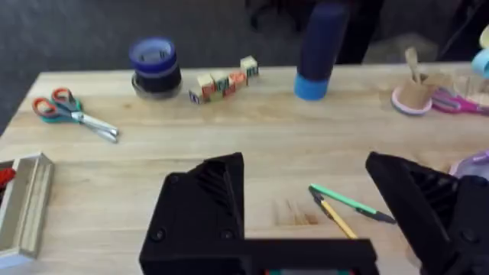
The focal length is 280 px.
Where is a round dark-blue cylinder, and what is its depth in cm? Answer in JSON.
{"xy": [328, 20], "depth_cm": 49.0}
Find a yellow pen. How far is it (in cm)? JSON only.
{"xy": [326, 208], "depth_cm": 47.0}
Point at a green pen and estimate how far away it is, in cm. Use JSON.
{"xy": [365, 210], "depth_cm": 46.5}
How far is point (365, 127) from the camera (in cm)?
58.1
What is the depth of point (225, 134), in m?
0.577
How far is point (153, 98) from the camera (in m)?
0.633
